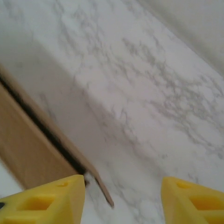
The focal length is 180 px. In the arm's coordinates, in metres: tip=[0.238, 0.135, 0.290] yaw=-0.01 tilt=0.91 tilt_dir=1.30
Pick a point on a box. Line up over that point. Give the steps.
Box: pixel (15, 139)
Where the gripper would land: (75, 194)
Offset right in the image ≈ -0.084 m
Offset up in the image ≈ 0.051 m
Image right, in the arm's axes = (cos(yaw), sin(yaw)) = (cos(-0.01), sin(-0.01)) = (1.000, -0.010)
Image up, in the arm's axes = (-sin(yaw), cos(yaw)) = (0.010, 1.000)
Move = offset right × image right + offset up × image up = -0.084 × (1.000, -0.010) + 0.051 × (0.010, 1.000) = (-0.083, 0.052) m
Target = tip + move = (0.238, 0.135) + (-0.083, 0.052) = (0.155, 0.187) m
Distance to move = √((-0.083)² + 0.052²) = 0.098 m
Lined up to begin with (within 0.02 m)? 0.098 ≥ 0.02, so no
